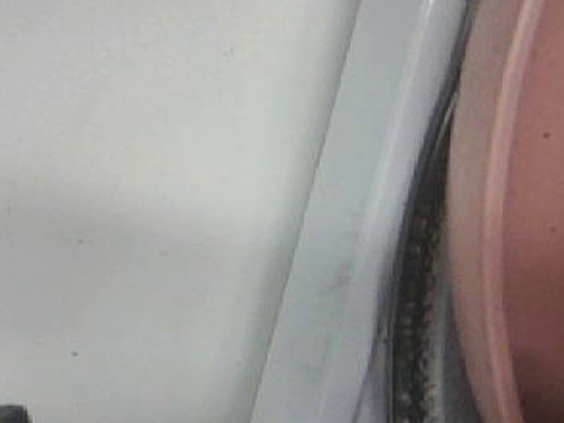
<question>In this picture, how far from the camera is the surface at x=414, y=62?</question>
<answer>16.2 cm</answer>
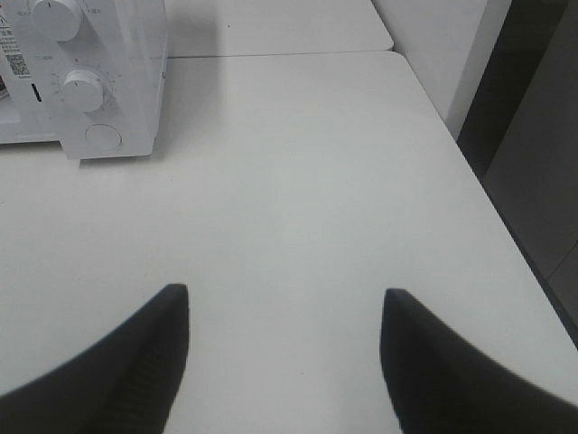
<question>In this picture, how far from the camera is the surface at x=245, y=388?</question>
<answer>34.6 cm</answer>
